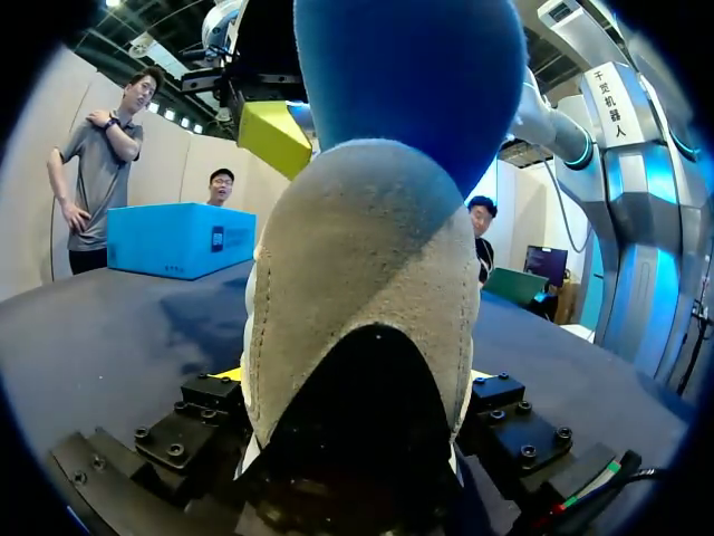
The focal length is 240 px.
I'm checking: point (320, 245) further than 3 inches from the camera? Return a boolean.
False

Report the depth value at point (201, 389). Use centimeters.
Approximately 6.3 centimeters.

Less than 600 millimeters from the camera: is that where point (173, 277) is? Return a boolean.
True

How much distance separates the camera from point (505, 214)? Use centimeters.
Approximately 212.1 centimeters.

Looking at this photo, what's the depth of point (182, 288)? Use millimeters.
Approximately 303 millimeters.

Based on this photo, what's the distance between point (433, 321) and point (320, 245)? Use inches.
Approximately 1.4 inches.

